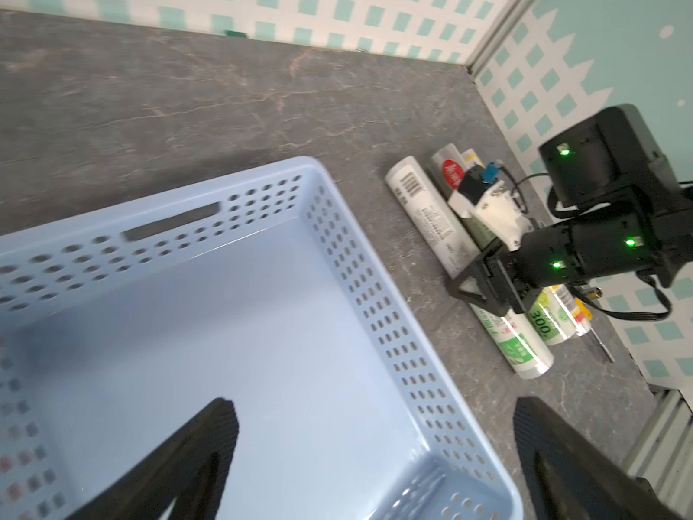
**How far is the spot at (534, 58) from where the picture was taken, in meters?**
0.556 m

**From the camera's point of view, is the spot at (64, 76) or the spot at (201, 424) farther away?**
the spot at (64, 76)

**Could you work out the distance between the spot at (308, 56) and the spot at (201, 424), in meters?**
0.491 m

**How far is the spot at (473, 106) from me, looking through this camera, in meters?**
0.565 m

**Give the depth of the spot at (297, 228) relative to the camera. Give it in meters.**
0.330 m

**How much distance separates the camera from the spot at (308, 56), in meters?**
0.445 m

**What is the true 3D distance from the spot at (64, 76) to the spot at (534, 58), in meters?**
0.741 m

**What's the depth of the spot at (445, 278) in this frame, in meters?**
0.383 m

